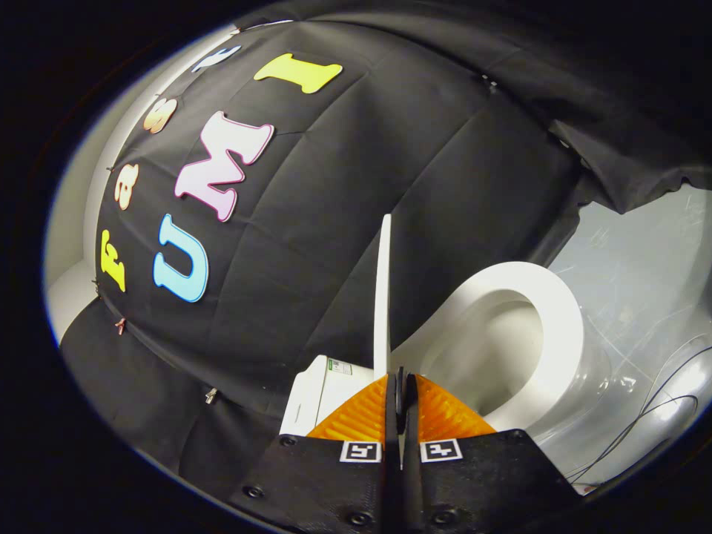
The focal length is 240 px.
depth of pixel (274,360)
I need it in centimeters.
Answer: ~86.1 cm.
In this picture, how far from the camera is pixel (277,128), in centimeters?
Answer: ~57.4 cm.
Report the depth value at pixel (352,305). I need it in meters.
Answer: ~0.761 m.
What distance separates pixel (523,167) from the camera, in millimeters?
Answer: ~570 mm.
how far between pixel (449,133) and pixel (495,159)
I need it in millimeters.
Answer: ~167 mm.
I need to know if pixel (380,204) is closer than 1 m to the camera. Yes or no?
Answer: Yes.
